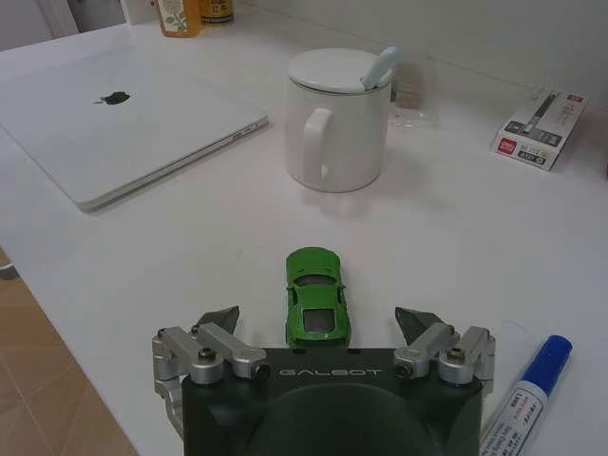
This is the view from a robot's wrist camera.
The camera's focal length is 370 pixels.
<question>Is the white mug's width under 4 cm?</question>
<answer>no</answer>
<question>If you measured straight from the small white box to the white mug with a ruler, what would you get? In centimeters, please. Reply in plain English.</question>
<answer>Just about 25.3 cm.</answer>
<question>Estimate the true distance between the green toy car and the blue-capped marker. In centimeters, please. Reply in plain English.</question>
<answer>Just about 12.3 cm.</answer>
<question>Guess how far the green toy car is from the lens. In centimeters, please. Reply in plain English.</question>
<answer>The depth is 22.3 cm.</answer>
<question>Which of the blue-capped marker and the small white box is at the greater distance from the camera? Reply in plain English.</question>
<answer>Looks like the small white box.</answer>
